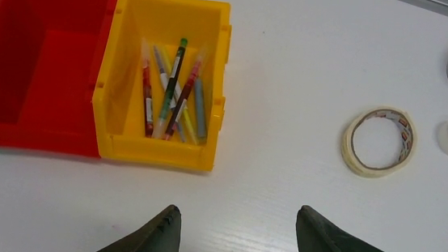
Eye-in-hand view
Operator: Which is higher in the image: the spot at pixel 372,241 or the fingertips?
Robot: The fingertips.
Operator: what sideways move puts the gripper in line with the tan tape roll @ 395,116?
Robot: 200 mm right.
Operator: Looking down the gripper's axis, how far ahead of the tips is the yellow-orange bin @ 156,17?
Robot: 285 mm.
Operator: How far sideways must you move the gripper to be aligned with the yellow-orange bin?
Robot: 94 mm left.
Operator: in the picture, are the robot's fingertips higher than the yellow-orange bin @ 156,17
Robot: No.
